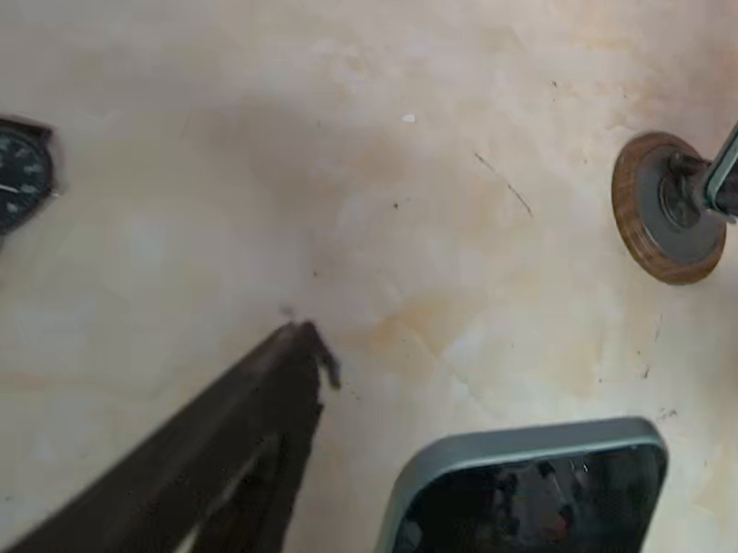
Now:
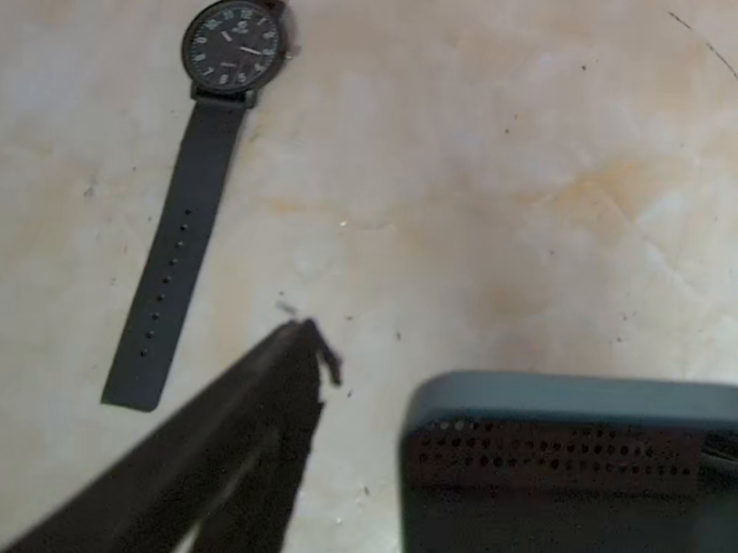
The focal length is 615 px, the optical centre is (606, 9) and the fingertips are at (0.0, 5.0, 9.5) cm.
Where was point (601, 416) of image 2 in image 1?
[559, 453]
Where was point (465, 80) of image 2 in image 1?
[272, 220]
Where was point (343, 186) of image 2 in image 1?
[111, 349]
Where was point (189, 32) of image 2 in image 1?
out of view
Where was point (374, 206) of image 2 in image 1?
[151, 370]
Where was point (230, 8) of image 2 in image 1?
out of view
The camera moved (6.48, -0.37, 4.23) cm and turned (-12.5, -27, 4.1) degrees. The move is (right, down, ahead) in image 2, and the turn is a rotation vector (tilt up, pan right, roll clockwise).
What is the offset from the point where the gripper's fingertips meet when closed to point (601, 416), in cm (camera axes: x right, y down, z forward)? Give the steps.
Same point in image 1: (559, 453)
Lens distortion: small
Corrected for the turn = (559, 453) rotated by (12.5, 27, -4.1) degrees = (878, 292)
Disparity in x = 878 − 601 = 277 px
Pixels from centre = 878 − 606 = 272 px
Depth = (focal length × move right − pixels from centre × move ahead) ÷ disparity = (615 × 6.48 − 272 × 4.23) ÷ 277 = (3985.2 − 1150.56) ÷ 277 = 2834.64 ÷ 277 = 10.2 cm
Right of the camera ≈ -0.1 cm
Down from the camera ≈ 6.3 cm
Offset = (right, down, depth) − fingertips = (-0.1, 6.3, 10.2) − (0.0, 5.0, 9.5) = (-0.1, 1.3, 0.7) cm
Between the fingers? maybe
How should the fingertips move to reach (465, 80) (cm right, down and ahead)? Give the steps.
Same point in image 1: (272, 220)
Lens distortion: small
Corrected for the turn = (272, 220) rotated by (12.5, 27, -4.1) degrees = (606, 71)
Disparity in x = 606 − 465 = 141 px
Pixels from centre = 606 − 606 = 0 px
Depth = (focal length × move right − pixels from centre × move ahead) ÷ disparity = (615 × 6.48 − 0 × 4.23) ÷ 141 = (3985.2 − 0) ÷ 141 = 3985.2 ÷ 141 = 28.3 cm
Right of the camera ≈ -6.5 cm
Down from the camera ≈ 3.1 cm
Offset = (right, down, depth) − fingertips = (-6.5, 3.1, 28.3) − (0.0, 5.0, 9.5) = (-6.5, -1.9, 18.8) cm
Between the fingers? no
